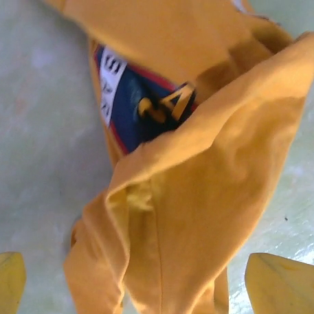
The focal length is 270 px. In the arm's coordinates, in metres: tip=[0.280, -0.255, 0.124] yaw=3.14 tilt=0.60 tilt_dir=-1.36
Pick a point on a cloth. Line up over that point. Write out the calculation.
Cloth: at (186, 227)
Spot straight below the gripper: (151, 222)
Error right in the picture: about 0.021 m
Error up in the picture: about -0.002 m
Picture right, in the arm's axes = (cos(yaw), sin(yaw)) = (cos(3.14), sin(3.14)) = (-1.000, 0.002)
Picture up, in the arm's axes = (-sin(yaw), cos(yaw)) = (-0.002, -1.000)
Move = error right * picture right + error up * picture up = 0.021 * (-1.000, 0.002) + (-0.002) * (-0.002, -1.000) = (-0.021, 0.002) m
Goal = tip + move = (0.280, -0.255) + (-0.021, 0.002) = (0.259, -0.253) m
Length of the move = sqrt((-0.021)^2 + 0.002^2) = 0.021 m
Lined up already (within 0.02 m)? 0.021 >= 0.02, so no
